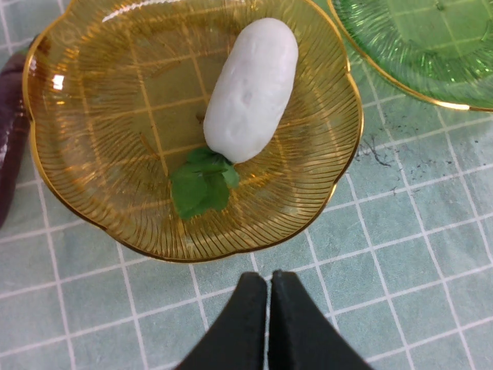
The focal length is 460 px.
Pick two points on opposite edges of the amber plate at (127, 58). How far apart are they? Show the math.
Real size ≈ 23.9 cm
Opposite edges: (31, 131), (361, 131)
Size in the image = 361 − 31 = 330 px
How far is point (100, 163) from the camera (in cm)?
35.9
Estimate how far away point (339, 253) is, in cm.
36.9
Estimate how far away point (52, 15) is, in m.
0.39
